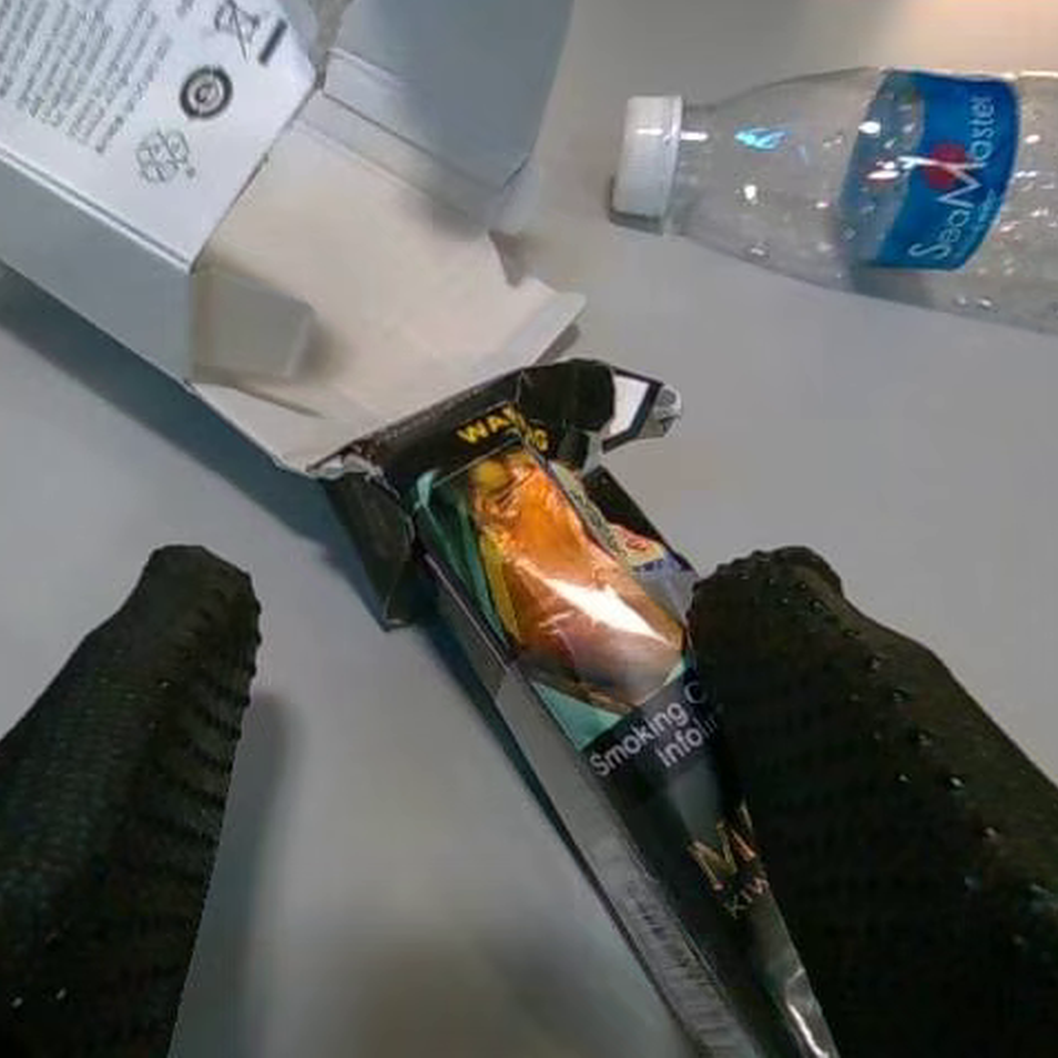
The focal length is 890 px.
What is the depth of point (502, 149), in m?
0.203
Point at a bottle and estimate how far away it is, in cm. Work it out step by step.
Location: (968, 194)
Edges: (877, 296), (883, 72)
Size in the image = √((883 − 877)² + (296 − 72)²) = 224 px
Real size ≈ 5.6 cm
Depth = focal length × real size / size in the image = 890 × 5.6 / 224 = 22.2 cm
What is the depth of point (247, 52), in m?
0.134
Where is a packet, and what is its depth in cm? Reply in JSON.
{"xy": [489, 493], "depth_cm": 12.4}
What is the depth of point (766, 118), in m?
0.233
